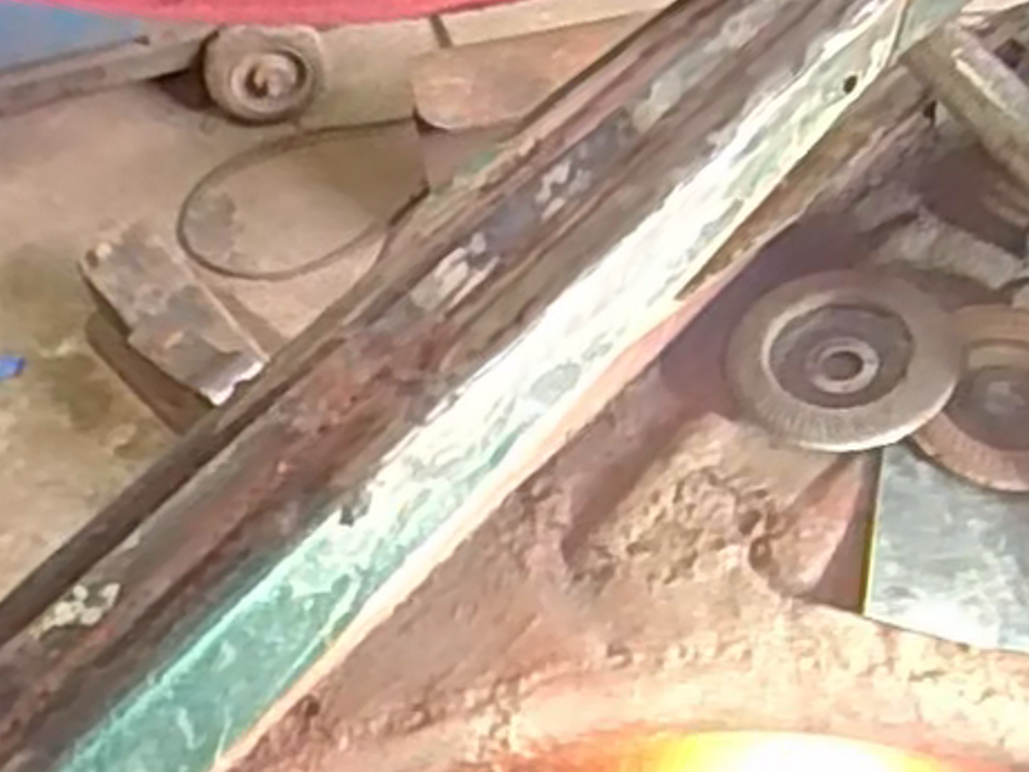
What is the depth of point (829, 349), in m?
0.575
